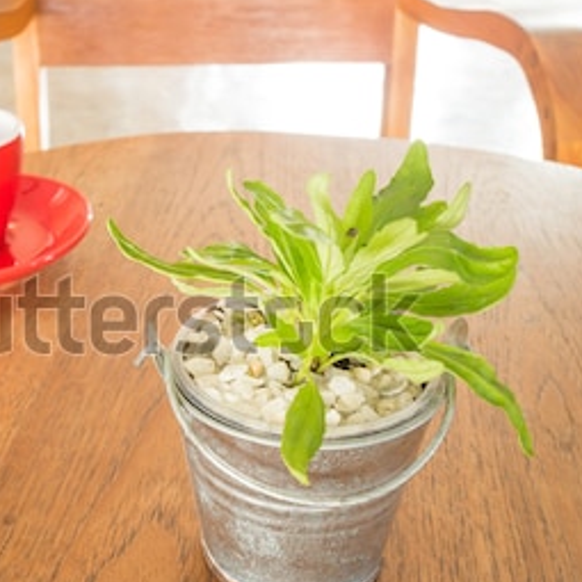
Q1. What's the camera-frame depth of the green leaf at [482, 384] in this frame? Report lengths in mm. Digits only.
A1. 668

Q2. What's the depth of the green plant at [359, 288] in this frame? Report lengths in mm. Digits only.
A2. 697

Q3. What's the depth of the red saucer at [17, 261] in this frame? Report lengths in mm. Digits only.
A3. 999

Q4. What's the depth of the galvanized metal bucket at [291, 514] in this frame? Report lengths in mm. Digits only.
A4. 715

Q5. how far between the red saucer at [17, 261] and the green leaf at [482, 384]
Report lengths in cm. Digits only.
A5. 39.5

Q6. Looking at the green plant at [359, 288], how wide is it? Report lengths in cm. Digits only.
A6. 15.6

